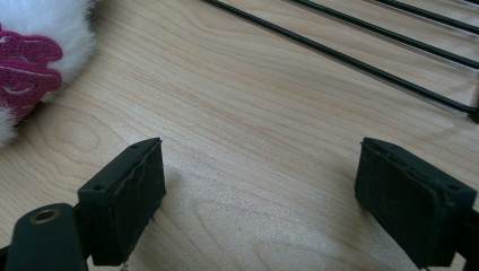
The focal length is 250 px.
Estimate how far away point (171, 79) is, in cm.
12.9
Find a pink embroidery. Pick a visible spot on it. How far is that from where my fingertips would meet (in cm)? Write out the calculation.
Where the fingertips would meet: at (258, 149), depth ≈ 11.2 cm
Pink embroidery: at (28, 79), depth ≈ 11.1 cm
Forward = object depth − fingertip depth = 11.1 − 11.2 = -0.1 cm
Right of the fingertips ≈ -10.4 cm
Down from the fingertips ≈ -3.2 cm
Total distance = √(forward² + right² + down²) = √((-0.1)² + (-10.4)² + (-3.2)²) = 10.9 cm
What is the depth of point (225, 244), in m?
0.091
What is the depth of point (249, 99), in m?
0.122
